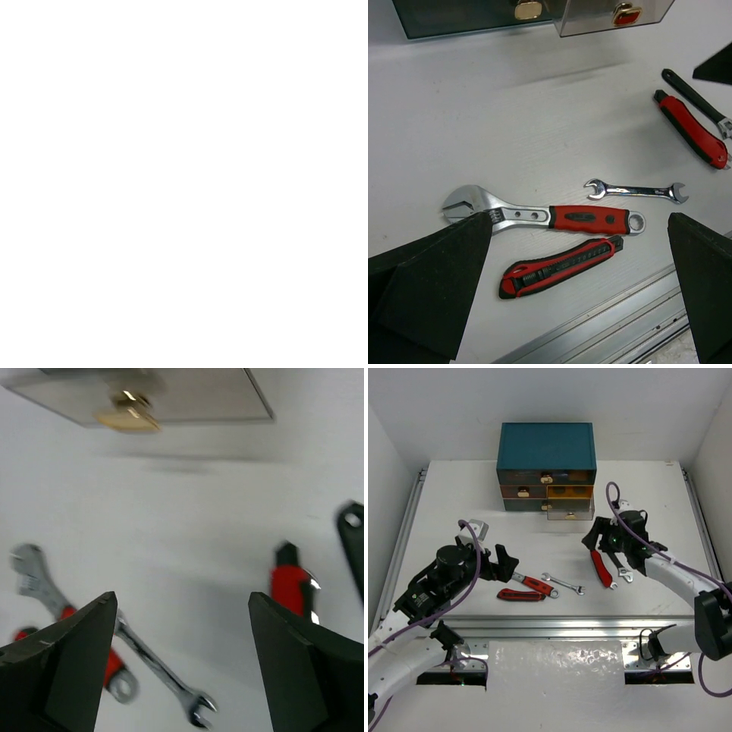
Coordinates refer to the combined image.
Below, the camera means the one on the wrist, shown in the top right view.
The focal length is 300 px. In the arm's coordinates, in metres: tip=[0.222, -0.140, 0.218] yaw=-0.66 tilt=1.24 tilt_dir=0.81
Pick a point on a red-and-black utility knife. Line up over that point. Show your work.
Red-and-black utility knife: pixel (560, 265)
Where the gripper would land: (535, 258)
Error right in the image ≈ 0.029 m
Error up in the image ≈ -0.008 m
Image right, in the arm's axes = (cos(yaw), sin(yaw)) = (cos(-0.66), sin(-0.66)) = (0.790, -0.613)
Image up, in the arm's axes = (-sin(yaw), cos(yaw)) = (0.613, 0.790)
Move = error right × image right + error up × image up = 0.029 × (0.790, -0.613) + (-0.008) × (0.613, 0.790) = (0.018, -0.024) m
New position = tip + move = (0.222, -0.140) + (0.018, -0.024) = (0.240, -0.164) m
Distance to move = √(0.018² + (-0.024)²) = 0.030 m
Lined up before moving (within 0.02 m)? 0.030 ≥ 0.02, so no
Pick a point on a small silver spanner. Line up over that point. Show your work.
Small silver spanner: pixel (635, 189)
Where the gripper would land: (535, 258)
Error right in the image ≈ 0.134 m
Error up in the image ≈ 0.099 m
Image right, in the arm's axes = (cos(yaw), sin(yaw)) = (cos(-0.66), sin(-0.66)) = (0.790, -0.613)
Image up, in the arm's axes = (-sin(yaw), cos(yaw)) = (0.613, 0.790)
Move = error right × image right + error up × image up = 0.134 × (0.790, -0.613) + 0.099 × (0.613, 0.790) = (0.167, -0.004) m
New position = tip + move = (0.222, -0.140) + (0.167, -0.004) = (0.389, -0.144) m
Distance to move = √(0.167² + (-0.004)²) = 0.167 m
Lined up before moving (within 0.02 m)? 0.167 ≥ 0.02, so no
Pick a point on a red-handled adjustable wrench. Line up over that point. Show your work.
Red-handled adjustable wrench: pixel (545, 217)
Where the gripper would land: (535, 258)
Error right in the image ≈ 0.009 m
Error up in the image ≈ 0.050 m
Image right, in the arm's axes = (cos(yaw), sin(yaw)) = (cos(-0.66), sin(-0.66)) = (0.790, -0.613)
Image up, in the arm's axes = (-sin(yaw), cos(yaw)) = (0.613, 0.790)
Move = error right × image right + error up × image up = 0.009 × (0.790, -0.613) + 0.050 × (0.613, 0.790) = (0.038, 0.034) m
New position = tip + move = (0.222, -0.140) + (0.038, 0.034) = (0.260, -0.106) m
Distance to move = √(0.038² + 0.034²) = 0.051 m
Lined up before moving (within 0.02 m)? 0.051 ≥ 0.02, so no
